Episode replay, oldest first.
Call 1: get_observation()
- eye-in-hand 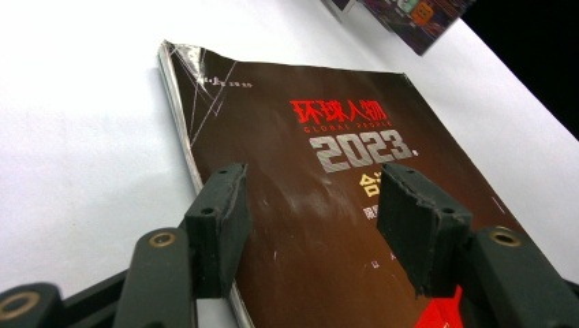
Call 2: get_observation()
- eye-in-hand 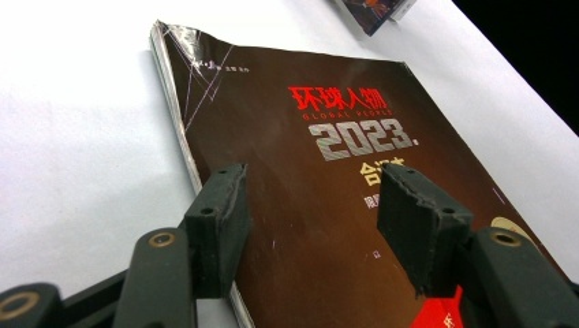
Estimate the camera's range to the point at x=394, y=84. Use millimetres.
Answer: 230 millimetres
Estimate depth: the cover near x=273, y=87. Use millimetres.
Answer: 163 millimetres
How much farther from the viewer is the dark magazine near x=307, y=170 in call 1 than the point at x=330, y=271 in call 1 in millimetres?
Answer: 27 millimetres
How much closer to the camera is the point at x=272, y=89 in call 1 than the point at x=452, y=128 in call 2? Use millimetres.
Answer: 67 millimetres
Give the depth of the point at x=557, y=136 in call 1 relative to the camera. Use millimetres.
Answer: 382 millimetres
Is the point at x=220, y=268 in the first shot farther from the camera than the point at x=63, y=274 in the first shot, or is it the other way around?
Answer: the point at x=63, y=274 in the first shot
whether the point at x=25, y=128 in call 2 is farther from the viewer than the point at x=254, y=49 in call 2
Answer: no
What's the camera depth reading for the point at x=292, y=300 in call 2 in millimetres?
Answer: 104 millimetres
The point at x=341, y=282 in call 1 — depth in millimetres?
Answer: 124 millimetres
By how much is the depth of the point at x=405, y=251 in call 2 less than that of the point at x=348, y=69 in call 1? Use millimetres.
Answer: 156 millimetres
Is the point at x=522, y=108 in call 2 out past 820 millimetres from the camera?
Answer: no
